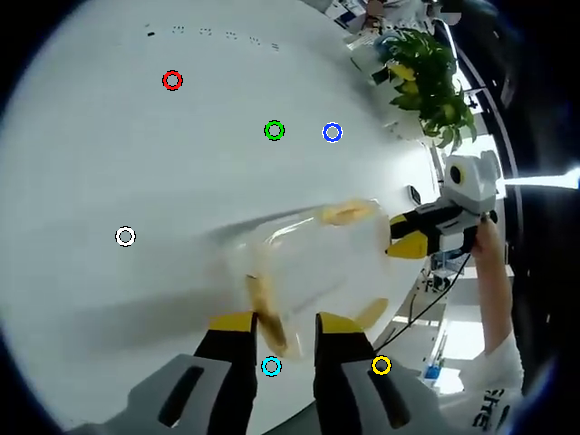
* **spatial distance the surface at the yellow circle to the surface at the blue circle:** 30.3 centimetres
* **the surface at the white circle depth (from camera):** 10.9 centimetres
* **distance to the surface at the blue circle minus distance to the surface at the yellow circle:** 22.3 centimetres
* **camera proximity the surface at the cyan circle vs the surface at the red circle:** The surface at the red circle
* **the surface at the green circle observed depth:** 20.6 centimetres
